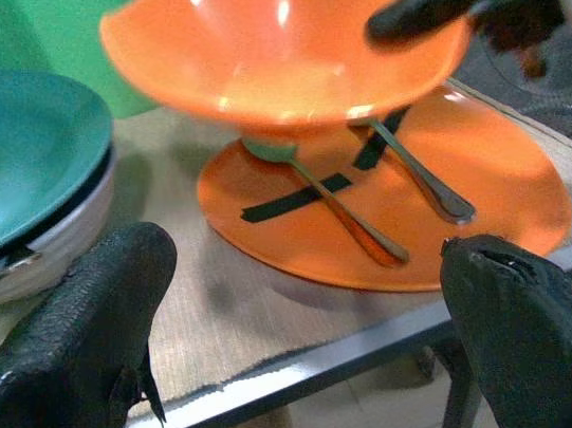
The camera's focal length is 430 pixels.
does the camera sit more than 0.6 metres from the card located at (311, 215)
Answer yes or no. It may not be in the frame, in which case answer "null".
null
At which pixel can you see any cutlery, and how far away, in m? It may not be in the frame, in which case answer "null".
(438, 192), 0.28 metres
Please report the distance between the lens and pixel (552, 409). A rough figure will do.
0.07 metres.
